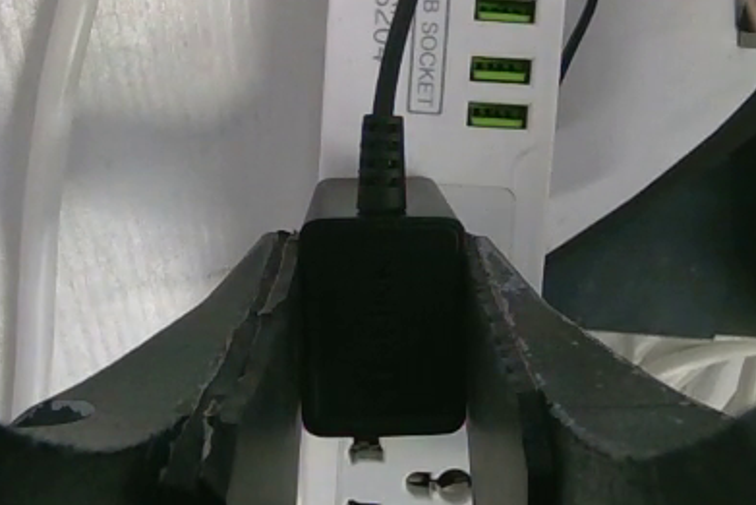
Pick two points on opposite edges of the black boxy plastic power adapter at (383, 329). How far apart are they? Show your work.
Real size ≈ 3.4 cm
Edges: (381, 216), (386, 434)
Size in pixels = √((386 - 381)² + (434 - 216)²) = 218 px
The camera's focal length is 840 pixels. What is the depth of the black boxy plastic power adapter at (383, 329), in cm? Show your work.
Depth = focal length · real size / size in pixels = 840 · 3.4 / 218 = 13.1 cm
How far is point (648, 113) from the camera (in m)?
0.290
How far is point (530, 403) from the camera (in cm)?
7.5
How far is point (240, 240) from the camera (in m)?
0.196
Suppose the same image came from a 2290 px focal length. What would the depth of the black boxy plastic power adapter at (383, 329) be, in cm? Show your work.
Depth = focal length · real size / size in pixels = 2290 · 3.4 / 218 = 35.7 cm
